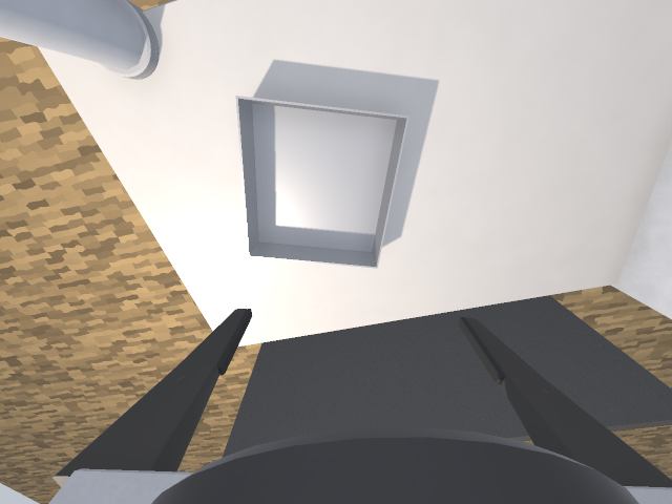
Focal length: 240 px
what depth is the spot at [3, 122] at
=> 1.087 m.
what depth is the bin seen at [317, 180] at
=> 0.413 m.
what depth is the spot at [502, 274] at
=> 0.505 m.
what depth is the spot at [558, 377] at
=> 0.535 m.
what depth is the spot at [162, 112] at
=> 0.370 m.
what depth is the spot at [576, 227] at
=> 0.456 m.
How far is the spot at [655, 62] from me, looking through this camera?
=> 0.342 m.
